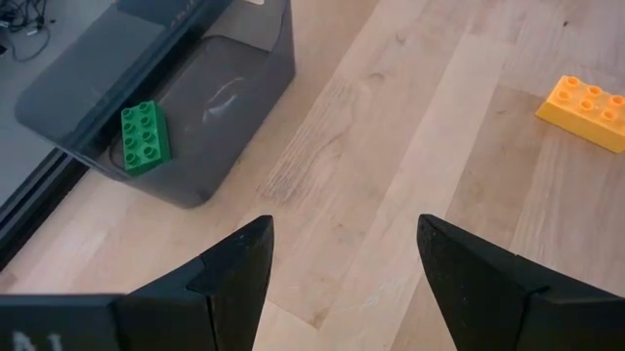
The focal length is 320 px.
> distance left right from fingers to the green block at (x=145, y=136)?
6.0 inches left
